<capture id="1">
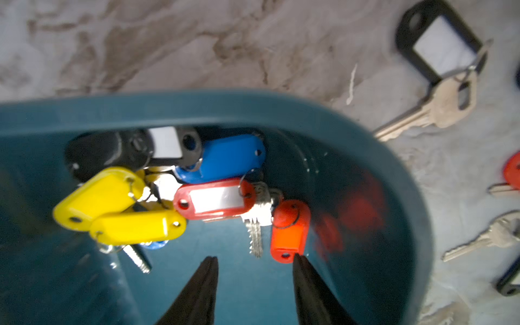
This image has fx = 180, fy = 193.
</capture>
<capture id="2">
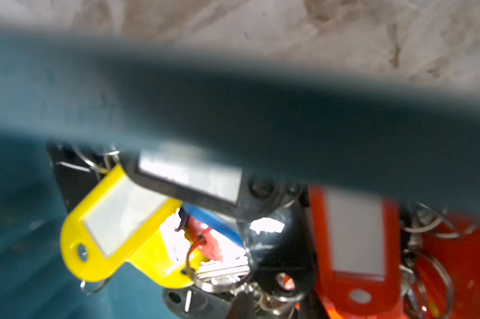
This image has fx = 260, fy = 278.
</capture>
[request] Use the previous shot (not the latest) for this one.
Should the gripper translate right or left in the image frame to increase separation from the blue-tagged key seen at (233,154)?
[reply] right
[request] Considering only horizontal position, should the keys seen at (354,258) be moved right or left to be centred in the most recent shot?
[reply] left
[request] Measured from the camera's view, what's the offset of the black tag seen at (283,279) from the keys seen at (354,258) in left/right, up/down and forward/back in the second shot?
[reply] left by 19 millimetres, then down by 9 millimetres, then forward by 8 millimetres
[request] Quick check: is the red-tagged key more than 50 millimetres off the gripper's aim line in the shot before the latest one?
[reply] no
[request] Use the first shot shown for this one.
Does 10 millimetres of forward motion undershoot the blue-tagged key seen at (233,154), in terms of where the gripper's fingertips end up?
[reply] yes
